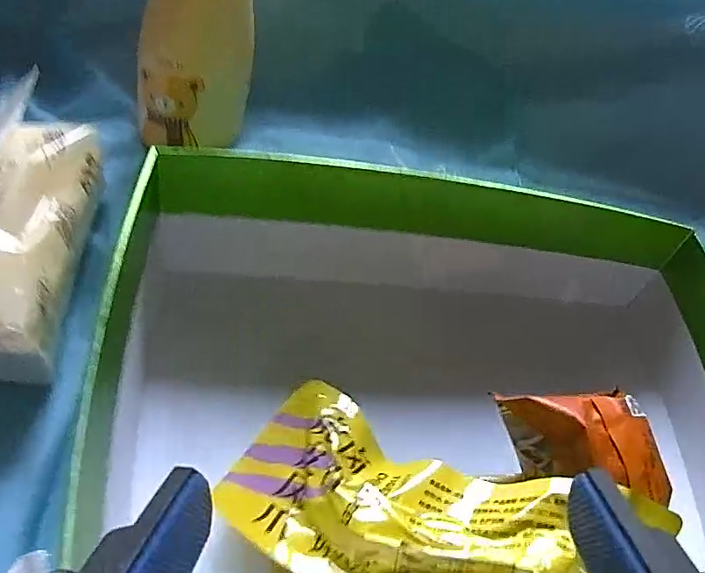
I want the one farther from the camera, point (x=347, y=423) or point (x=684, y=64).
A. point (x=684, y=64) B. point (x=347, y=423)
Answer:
A. point (x=684, y=64)
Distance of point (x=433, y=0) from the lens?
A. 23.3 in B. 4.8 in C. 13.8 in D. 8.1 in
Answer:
C. 13.8 in
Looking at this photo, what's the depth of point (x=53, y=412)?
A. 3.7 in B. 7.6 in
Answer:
B. 7.6 in
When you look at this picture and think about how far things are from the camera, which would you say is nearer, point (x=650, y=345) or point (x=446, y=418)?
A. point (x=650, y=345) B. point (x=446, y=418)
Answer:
B. point (x=446, y=418)
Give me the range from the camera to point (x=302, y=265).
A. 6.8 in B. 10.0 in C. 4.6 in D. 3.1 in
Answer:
B. 10.0 in
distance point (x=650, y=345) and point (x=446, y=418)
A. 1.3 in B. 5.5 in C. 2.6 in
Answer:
B. 5.5 in
